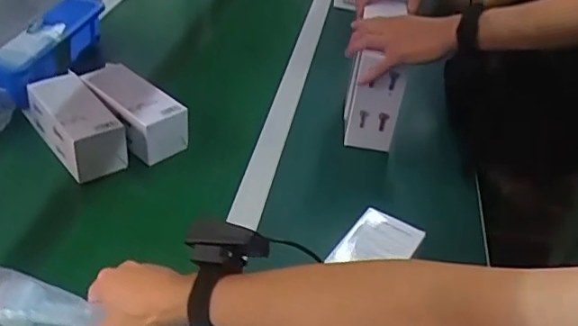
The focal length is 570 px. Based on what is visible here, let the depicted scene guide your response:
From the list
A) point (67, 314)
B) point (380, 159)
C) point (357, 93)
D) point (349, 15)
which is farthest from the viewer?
point (349, 15)

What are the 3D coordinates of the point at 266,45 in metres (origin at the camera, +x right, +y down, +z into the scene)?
(-0.057, -0.292, 1.414)

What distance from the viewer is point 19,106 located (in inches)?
31.29

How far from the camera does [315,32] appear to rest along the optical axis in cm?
125.5

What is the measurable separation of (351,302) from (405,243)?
25.9 centimetres

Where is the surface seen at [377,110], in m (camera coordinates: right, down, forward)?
(0.126, -0.075, 0.810)

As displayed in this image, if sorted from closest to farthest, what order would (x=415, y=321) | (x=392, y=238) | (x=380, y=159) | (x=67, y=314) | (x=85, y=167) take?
(x=415, y=321), (x=67, y=314), (x=392, y=238), (x=85, y=167), (x=380, y=159)

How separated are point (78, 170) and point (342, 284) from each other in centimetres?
45.1

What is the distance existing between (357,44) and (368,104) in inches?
3.36

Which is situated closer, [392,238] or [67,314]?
[67,314]

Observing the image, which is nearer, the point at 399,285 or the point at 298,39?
the point at 399,285

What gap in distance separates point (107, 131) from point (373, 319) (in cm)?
44.7

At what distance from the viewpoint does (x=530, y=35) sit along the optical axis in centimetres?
63.4

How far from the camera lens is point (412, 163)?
897 millimetres

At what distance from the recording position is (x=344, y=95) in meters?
0.810

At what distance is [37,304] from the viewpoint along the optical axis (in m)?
0.521

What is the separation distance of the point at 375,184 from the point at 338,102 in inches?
6.55

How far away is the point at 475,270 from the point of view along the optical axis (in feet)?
1.146

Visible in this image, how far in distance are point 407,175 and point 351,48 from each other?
0.743 ft

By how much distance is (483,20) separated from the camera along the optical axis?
697 millimetres

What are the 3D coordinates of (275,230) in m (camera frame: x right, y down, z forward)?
(-0.023, 0.117, 0.982)

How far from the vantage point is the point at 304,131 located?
0.861 m

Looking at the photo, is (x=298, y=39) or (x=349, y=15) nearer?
(x=349, y=15)
